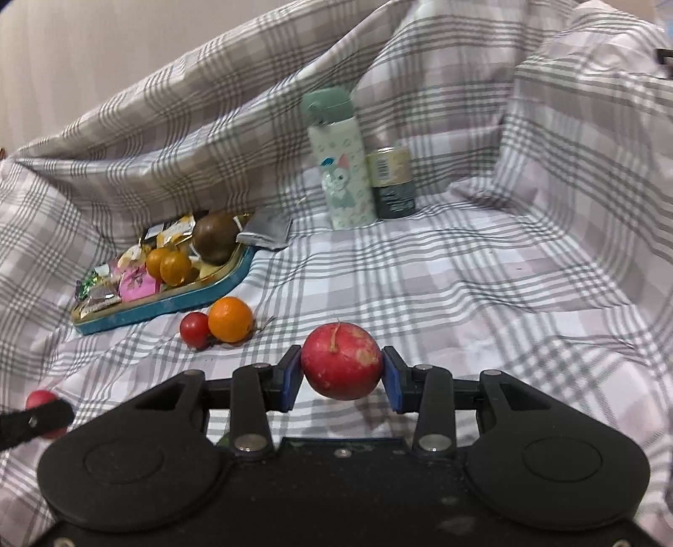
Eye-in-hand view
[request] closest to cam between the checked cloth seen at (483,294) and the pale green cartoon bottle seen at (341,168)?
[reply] the checked cloth
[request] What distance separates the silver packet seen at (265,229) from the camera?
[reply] 40.1 centimetres
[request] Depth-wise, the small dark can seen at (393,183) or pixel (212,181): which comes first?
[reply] the small dark can seen at (393,183)
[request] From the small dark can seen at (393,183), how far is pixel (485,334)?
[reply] 24.8 centimetres
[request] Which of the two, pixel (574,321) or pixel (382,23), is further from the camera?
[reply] pixel (382,23)
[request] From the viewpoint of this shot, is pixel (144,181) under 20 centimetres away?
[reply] no
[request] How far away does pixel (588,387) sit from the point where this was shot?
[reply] 13.5 centimetres
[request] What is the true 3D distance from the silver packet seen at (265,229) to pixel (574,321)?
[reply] 35.9 centimetres
